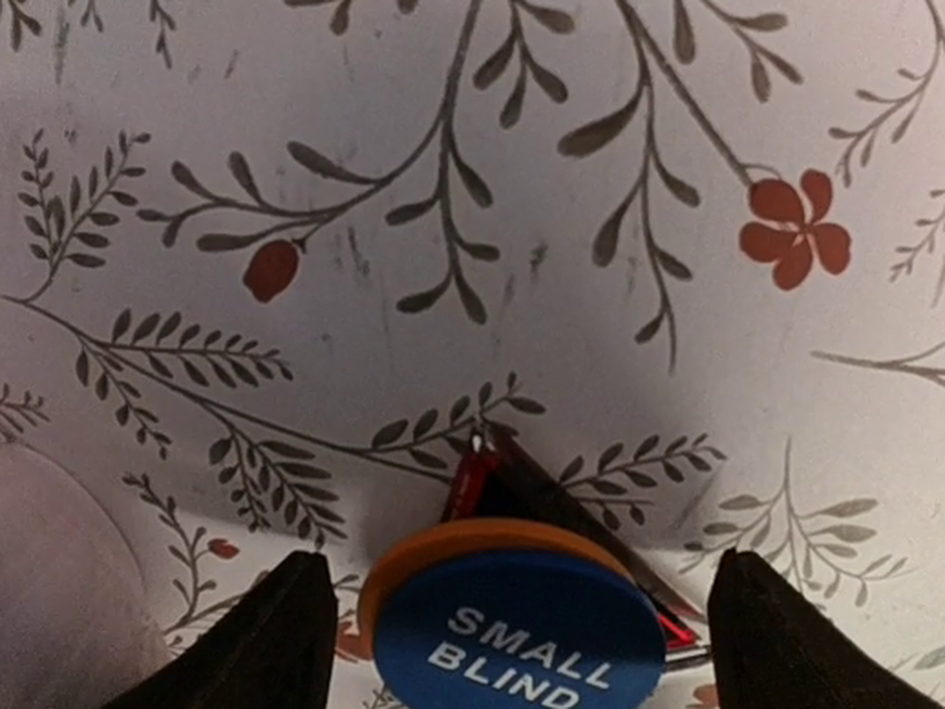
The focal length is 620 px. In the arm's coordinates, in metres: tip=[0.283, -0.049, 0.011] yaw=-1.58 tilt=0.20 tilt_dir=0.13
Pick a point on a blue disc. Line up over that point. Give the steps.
Blue disc: pixel (509, 634)
Going straight down, the gripper lands at: (522, 586)
Error right in the picture ~ -0.002 m
Error up in the picture ~ -0.002 m
Picture right, in the arm's axes = (cos(yaw), sin(yaw)) = (cos(-1.58), sin(-1.58)) = (-0.009, -1.000)
Picture up, in the arm's axes = (-sin(yaw), cos(yaw)) = (1.000, -0.009)
Move = error right * picture right + error up * picture up = -0.002 * (-0.009, -1.000) + (-0.002) * (1.000, -0.009) = (-0.002, 0.002) m
Goal = tip + move = (0.283, -0.049) + (-0.002, 0.002) = (0.281, -0.047) m
Distance to move = sqrt((-0.002)**2 + 0.002**2) = 0.003 m
Already lined up (within 0.02 m)? 0.003 < 0.02, so yes
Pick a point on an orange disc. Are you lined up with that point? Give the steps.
Orange disc: pixel (450, 539)
Going straight down, the gripper lands at: (522, 586)
Error right in the picture ~ -0.011 m
Error up in the picture ~ 0.014 m
Picture right, in the arm's axes = (cos(yaw), sin(yaw)) = (cos(-1.58), sin(-1.58)) = (-0.009, -1.000)
Picture up, in the arm's axes = (-sin(yaw), cos(yaw)) = (1.000, -0.009)
Move = error right * picture right + error up * picture up = -0.011 * (-0.009, -1.000) + 0.014 * (1.000, -0.009) = (0.014, 0.011) m
Goal = tip + move = (0.283, -0.049) + (0.014, 0.011) = (0.297, -0.038) m
Distance to move = sqrt(0.014**2 + 0.011**2) = 0.018 m
Lined up (within 0.02 m)? 0.018 < 0.02, so yes
